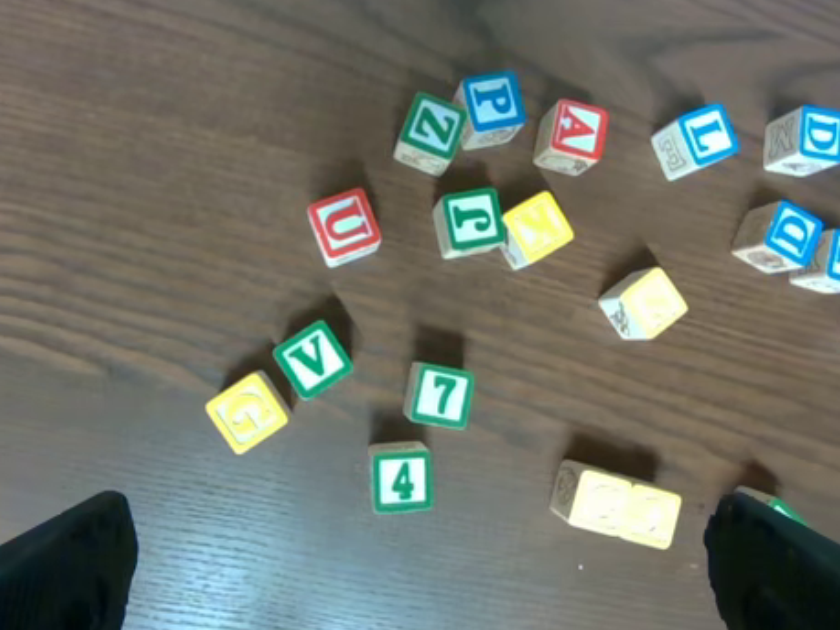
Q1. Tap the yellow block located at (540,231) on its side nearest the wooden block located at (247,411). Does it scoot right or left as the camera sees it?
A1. right

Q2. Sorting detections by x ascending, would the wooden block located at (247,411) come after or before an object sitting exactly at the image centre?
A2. before

